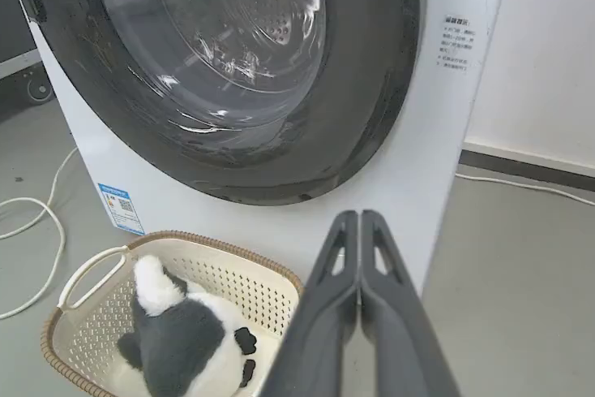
The black-and-white plush toy @ x=187, y=346 has a width of 19 cm.
In terms of distance to the camera, between the black-and-white plush toy @ x=187, y=346 and the warning label @ x=458, y=33 the larger belongs to the black-and-white plush toy.
distance from the warning label @ x=458, y=33 to the black-and-white plush toy @ x=187, y=346 is roughly 47 cm
